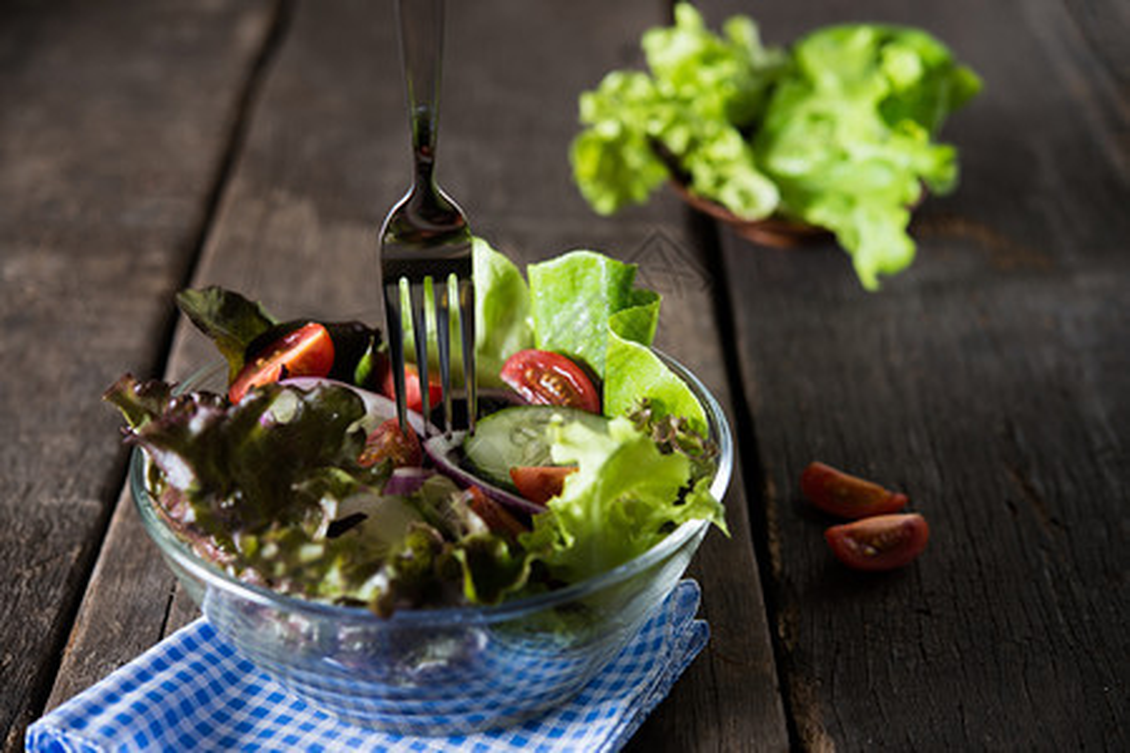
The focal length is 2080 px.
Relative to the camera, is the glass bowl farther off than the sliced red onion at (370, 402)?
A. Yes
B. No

B. No

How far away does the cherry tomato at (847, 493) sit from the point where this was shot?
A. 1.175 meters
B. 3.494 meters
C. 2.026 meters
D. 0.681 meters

D. 0.681 meters

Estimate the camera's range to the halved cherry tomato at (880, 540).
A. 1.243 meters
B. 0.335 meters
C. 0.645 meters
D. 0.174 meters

C. 0.645 meters

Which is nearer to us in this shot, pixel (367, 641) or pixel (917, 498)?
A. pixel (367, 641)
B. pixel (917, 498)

A. pixel (367, 641)

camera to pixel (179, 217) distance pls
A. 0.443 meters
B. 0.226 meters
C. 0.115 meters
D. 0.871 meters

D. 0.871 meters

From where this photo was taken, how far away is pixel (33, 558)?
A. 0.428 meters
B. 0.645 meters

B. 0.645 meters

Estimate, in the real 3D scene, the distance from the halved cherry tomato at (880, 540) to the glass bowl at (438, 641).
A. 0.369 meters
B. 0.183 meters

B. 0.183 meters

